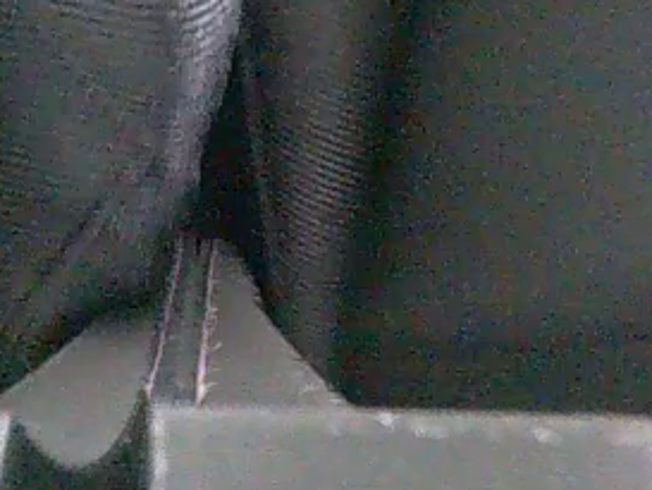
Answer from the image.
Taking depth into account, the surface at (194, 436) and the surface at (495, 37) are 142 mm apart.
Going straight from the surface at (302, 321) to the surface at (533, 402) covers 39 mm.
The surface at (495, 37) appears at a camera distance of 165 mm.
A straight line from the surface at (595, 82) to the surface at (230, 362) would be 100 mm long.
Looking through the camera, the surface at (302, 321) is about 161 mm away.
